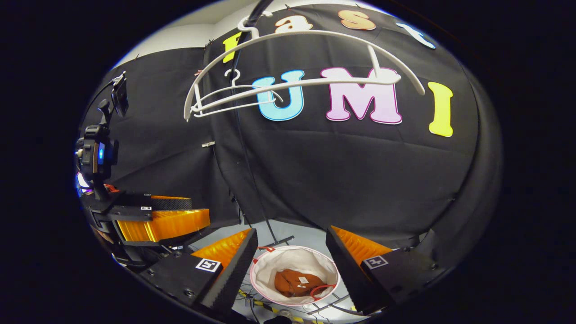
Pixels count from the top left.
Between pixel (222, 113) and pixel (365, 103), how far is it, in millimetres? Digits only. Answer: 900
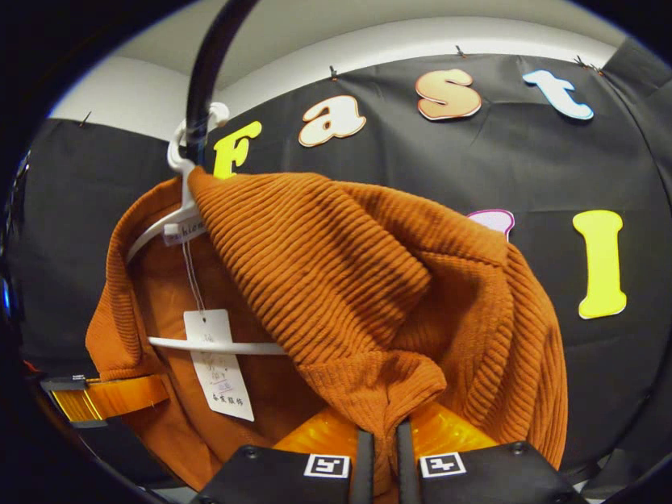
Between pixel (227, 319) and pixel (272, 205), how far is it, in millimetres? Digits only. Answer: 84
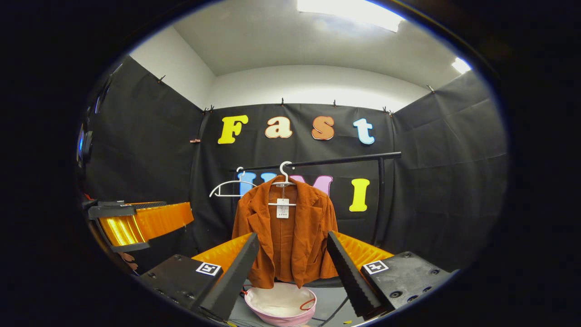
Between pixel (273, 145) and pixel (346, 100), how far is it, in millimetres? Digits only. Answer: 1085
